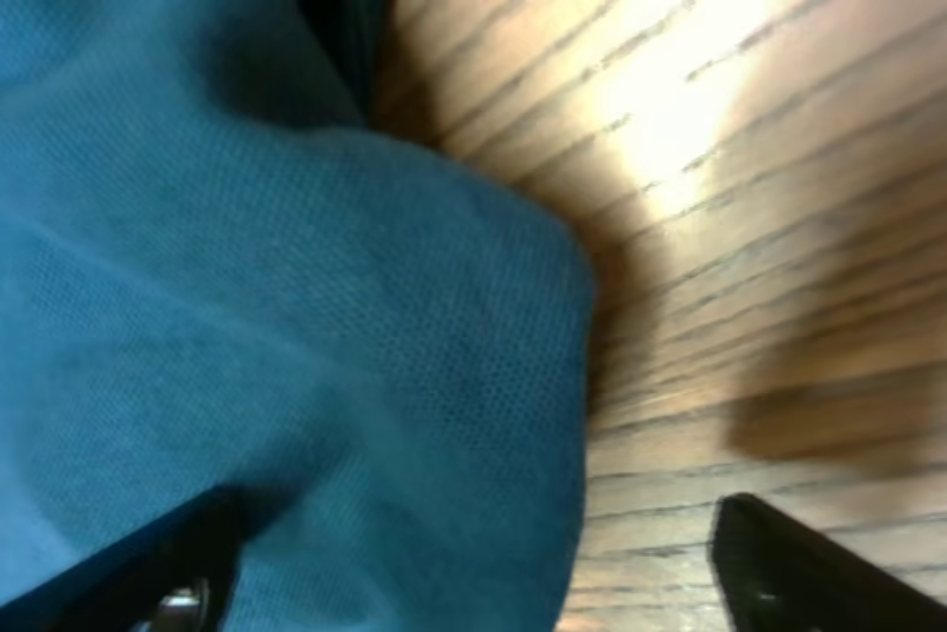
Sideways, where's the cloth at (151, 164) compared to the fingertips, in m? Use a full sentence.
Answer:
In the left-right direction, the cloth at (151, 164) is displaced from the claw by 0.047 m left.
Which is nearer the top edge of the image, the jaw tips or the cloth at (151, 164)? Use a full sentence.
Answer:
The cloth at (151, 164) is nearer the top of the image than the jaw tips.
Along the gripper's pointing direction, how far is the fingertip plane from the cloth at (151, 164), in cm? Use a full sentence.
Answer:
Measured along the approach axis, the fingertips are short of the cloth at (151, 164) by 1.1 cm.
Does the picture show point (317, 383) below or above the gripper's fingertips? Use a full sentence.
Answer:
Point (317, 383) appears above the gripper's fingertips in the picture.
